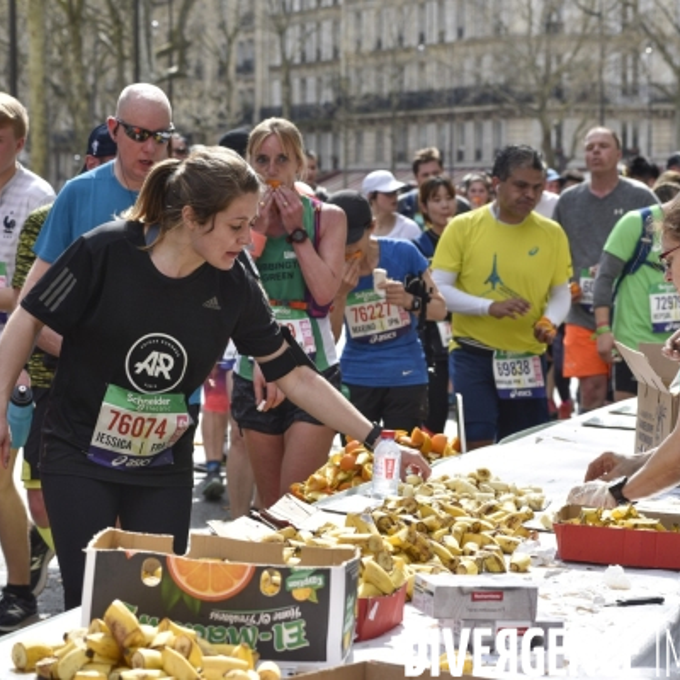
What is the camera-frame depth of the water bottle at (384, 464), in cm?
509.8
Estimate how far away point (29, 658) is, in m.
3.152
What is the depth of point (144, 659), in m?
2.943
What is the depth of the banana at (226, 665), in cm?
298.4
